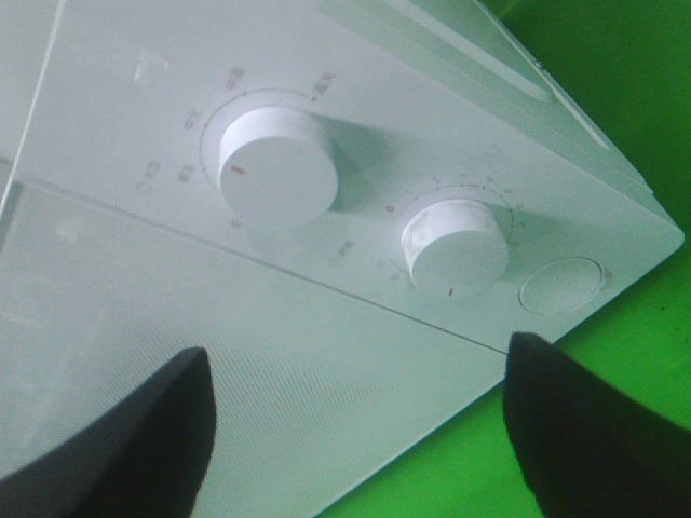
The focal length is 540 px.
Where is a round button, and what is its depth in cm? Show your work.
Position in the image: (560, 284)
Opposite edges: (524, 306), (600, 268)
Apparent span = √((600 - 524)² + (306 - 268)²) = 85 px
Real span ≈ 3.3 cm
Depth = focal length × real span / apparent span = 540 × 3.3 / 85 = 21.0 cm
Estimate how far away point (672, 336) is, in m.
0.23
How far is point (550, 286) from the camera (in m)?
0.22
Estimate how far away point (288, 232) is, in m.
0.20
